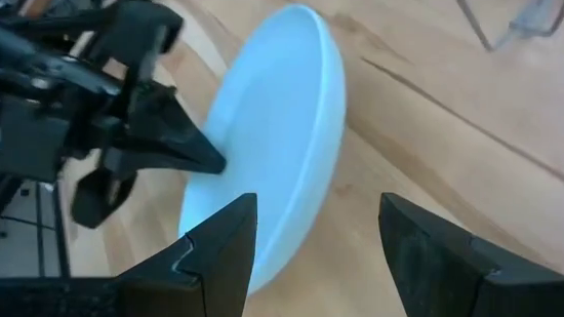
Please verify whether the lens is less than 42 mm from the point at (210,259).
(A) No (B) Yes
A
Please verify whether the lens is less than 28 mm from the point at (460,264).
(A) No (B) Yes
A
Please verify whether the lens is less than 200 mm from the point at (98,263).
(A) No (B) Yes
A
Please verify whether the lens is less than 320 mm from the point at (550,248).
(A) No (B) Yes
B
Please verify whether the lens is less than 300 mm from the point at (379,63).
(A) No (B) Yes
B
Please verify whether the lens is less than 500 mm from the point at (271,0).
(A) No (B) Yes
B
